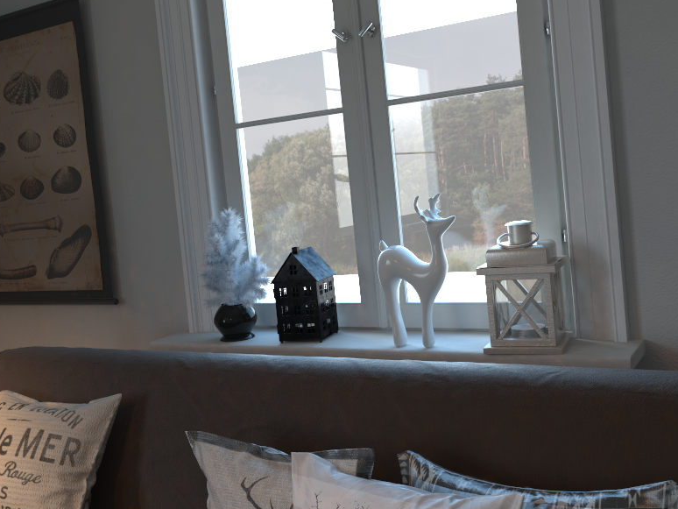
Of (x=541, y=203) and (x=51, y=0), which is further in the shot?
(x=51, y=0)

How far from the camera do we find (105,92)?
2.80 meters

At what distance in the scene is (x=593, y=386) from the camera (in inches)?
57.8

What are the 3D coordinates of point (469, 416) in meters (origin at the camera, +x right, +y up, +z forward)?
(0.26, -0.32, 1.56)

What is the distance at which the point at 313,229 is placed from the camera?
247 cm

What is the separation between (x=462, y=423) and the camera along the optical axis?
1562mm

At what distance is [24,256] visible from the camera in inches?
122

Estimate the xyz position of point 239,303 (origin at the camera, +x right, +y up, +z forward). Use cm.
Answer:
(-31, -15, 244)

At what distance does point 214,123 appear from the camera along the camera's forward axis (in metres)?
2.62

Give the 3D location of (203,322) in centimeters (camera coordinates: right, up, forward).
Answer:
(-46, -23, 267)

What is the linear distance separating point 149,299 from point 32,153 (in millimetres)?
757

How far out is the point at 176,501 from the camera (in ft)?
6.33

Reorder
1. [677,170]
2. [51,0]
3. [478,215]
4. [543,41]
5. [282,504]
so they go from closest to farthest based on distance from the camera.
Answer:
[282,504] → [677,170] → [543,41] → [478,215] → [51,0]

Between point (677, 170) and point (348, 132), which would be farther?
point (348, 132)

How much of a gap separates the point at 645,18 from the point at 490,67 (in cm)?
42

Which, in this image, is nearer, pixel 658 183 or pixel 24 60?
pixel 658 183

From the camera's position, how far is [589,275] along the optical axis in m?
1.99

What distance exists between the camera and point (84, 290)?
292 cm

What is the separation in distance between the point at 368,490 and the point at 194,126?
5.10 ft

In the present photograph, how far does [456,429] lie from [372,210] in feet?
3.00

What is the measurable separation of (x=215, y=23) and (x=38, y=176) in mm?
976

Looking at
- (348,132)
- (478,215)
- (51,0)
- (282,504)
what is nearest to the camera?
(282,504)

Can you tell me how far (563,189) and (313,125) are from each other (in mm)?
801
